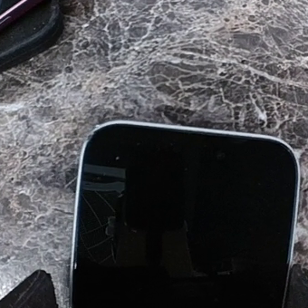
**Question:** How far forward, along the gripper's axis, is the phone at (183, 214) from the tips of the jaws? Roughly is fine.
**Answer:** 0.02 meters

